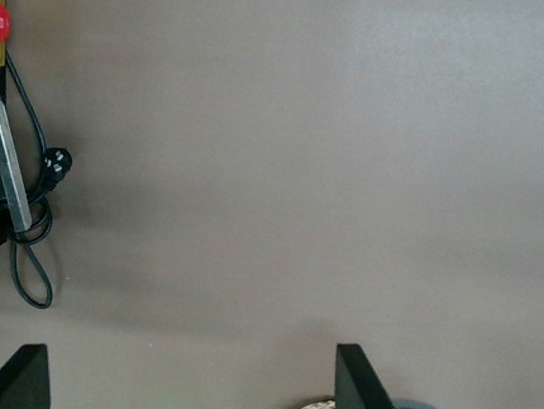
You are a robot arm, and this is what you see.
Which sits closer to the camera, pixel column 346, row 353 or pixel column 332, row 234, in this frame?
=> The closer one is pixel column 346, row 353.
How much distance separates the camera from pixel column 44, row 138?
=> I'd estimate 59.6 centimetres.
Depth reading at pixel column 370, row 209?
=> The camera is 62.8 centimetres from pixel column 370, row 209.
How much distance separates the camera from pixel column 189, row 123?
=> Somewhere near 59.2 centimetres.
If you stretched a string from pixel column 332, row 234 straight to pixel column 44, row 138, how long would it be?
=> approx 38.3 centimetres
